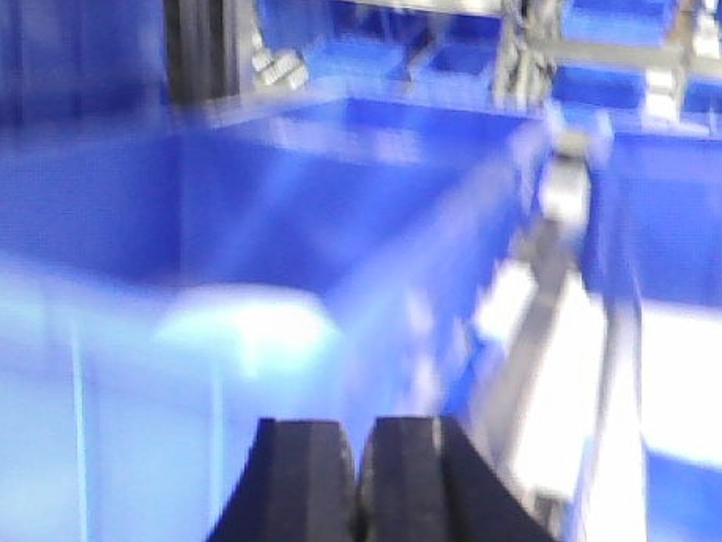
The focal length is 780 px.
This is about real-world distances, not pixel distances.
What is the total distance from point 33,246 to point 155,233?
17.1cm

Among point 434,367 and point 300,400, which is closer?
point 300,400

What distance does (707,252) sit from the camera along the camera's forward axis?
31.48 inches

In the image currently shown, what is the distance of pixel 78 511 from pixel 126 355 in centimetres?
9.7

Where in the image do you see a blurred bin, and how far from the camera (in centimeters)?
(164, 268), 75.6 centimeters

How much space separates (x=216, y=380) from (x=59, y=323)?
0.231 feet

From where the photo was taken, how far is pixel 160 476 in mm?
325

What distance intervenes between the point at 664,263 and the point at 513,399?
0.300 m

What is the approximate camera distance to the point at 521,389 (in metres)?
0.628

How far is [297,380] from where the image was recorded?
282 mm

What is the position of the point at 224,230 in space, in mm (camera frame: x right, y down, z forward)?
(-135, -40, 771)

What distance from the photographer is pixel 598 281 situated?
808 mm

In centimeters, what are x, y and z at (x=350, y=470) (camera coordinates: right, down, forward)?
(-0.1, 2.6, 10.2)

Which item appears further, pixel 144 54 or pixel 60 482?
pixel 144 54

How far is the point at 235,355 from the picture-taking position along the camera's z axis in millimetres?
279

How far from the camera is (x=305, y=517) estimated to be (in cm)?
9.0

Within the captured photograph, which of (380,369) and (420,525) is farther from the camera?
(380,369)

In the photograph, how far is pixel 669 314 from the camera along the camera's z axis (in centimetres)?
80.1
